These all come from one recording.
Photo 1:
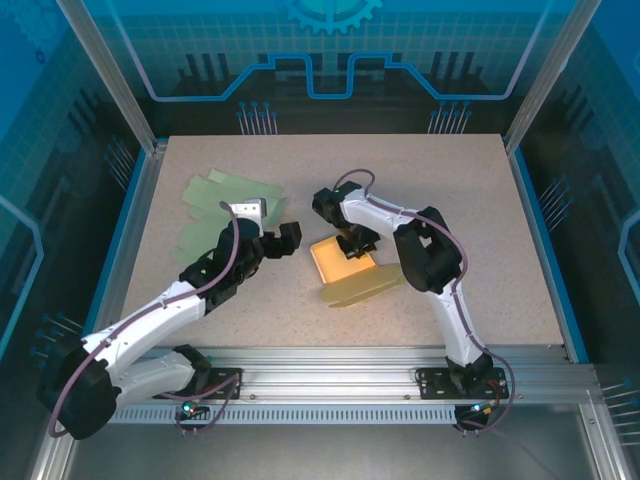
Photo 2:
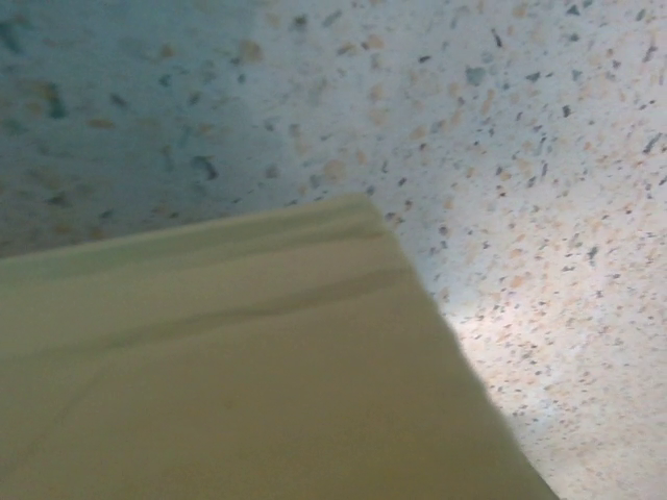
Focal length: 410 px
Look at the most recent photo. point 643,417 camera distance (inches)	7.9
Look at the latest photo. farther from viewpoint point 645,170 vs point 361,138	point 645,170
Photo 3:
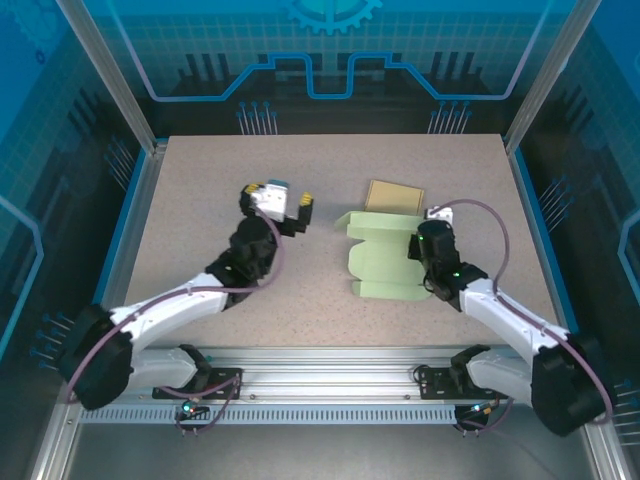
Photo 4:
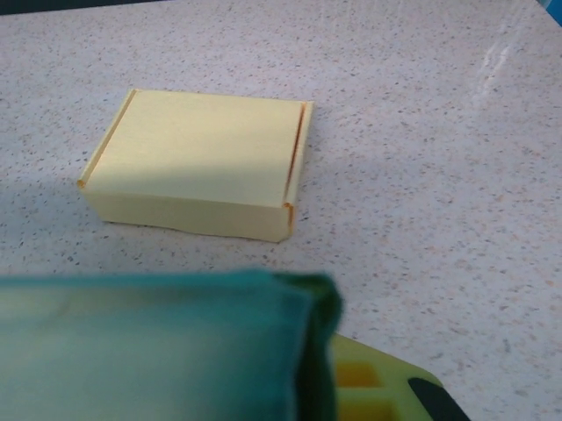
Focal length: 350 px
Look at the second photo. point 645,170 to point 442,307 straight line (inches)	2.6
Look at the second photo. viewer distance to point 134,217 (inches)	2.7
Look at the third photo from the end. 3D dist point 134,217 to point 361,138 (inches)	1.7
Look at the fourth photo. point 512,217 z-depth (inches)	10.0
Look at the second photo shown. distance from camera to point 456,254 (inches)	3.9
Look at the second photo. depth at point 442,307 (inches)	4.2
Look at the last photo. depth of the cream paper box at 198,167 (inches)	9.4
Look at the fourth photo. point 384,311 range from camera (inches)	8.8
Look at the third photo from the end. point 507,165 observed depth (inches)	3.6
